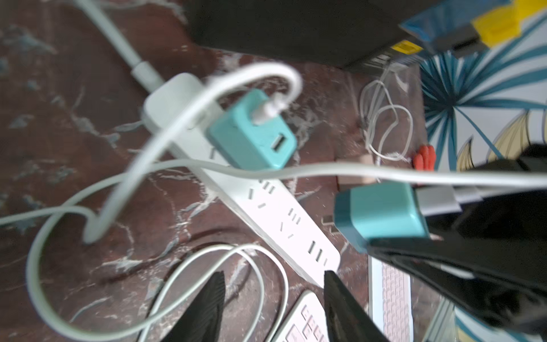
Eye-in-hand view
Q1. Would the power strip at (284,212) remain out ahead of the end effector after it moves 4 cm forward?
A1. Yep

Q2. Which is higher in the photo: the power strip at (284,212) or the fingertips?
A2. In the photo, the power strip at (284,212) appears higher than the fingertips.

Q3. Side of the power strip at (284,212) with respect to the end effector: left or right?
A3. The power strip at (284,212)? right.

